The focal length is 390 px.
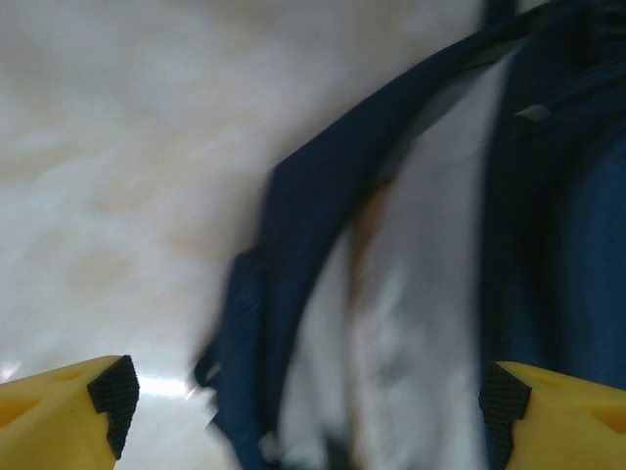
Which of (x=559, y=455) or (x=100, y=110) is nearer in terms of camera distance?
(x=559, y=455)

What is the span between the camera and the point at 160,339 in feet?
0.65

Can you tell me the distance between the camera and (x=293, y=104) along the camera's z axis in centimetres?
19.5

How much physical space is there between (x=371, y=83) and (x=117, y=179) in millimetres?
137

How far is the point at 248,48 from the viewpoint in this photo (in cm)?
18.4

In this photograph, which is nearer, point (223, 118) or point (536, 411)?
point (536, 411)

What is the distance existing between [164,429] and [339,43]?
0.738ft

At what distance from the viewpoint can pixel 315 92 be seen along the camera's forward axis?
19.7 cm

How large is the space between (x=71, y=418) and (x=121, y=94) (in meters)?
0.15

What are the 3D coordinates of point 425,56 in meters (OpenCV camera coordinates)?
(0.065, -0.100, 0.209)

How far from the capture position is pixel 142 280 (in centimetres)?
19.1

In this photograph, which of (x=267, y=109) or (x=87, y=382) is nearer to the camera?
(x=87, y=382)

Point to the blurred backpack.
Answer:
[572,256]

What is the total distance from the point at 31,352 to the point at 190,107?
14.0 cm

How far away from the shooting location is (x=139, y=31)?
170mm

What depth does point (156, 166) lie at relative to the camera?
7.19 inches

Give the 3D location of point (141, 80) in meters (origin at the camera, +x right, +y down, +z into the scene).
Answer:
(-0.075, -0.072, 0.174)

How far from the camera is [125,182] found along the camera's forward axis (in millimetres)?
181
